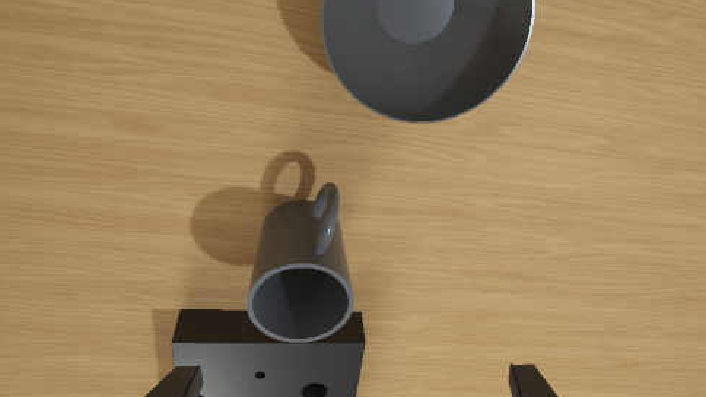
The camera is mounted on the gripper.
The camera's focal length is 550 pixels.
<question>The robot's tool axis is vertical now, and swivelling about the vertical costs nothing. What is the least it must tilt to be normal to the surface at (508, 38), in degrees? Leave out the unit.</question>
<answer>62</answer>
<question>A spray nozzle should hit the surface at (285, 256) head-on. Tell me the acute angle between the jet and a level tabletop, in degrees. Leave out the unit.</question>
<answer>2</answer>
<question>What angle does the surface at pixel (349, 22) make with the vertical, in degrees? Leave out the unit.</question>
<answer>45</answer>
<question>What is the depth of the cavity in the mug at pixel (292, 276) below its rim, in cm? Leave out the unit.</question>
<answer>8</answer>
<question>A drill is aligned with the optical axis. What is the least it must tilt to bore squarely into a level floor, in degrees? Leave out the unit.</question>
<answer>32</answer>
